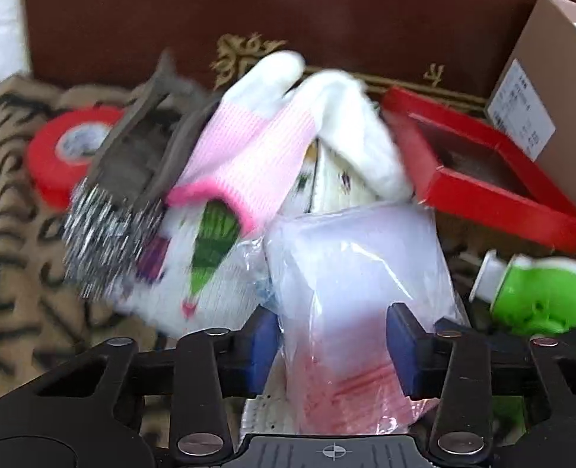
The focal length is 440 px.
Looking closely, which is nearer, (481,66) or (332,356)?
(332,356)

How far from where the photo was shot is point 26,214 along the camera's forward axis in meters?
0.208

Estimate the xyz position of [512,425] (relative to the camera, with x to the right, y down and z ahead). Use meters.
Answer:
(0.101, 0.090, 0.171)

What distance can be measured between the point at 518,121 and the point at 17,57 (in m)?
0.391

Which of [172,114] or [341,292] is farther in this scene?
[172,114]

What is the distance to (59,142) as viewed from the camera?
0.226 meters

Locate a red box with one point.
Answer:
(484, 168)

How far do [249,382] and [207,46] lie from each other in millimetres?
257

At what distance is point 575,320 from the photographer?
0.550 ft

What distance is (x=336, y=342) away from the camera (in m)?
0.139

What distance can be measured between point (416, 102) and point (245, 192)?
0.177 metres

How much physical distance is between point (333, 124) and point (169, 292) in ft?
0.317

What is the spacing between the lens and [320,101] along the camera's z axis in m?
0.182

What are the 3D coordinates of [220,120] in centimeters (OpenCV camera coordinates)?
(-2.9, -4.7, 18.2)

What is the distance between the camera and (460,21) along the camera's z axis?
273 millimetres

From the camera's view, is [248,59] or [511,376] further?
[248,59]

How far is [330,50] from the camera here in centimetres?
29.5

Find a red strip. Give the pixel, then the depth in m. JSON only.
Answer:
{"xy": [348, 282], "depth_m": 0.149}

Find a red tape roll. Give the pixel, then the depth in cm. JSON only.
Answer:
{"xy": [68, 149], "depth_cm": 22.3}

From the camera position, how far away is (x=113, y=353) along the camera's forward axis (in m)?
0.093

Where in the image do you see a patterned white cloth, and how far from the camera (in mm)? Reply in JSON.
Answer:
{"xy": [207, 273], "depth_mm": 168}

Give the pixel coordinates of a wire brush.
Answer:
[124,185]
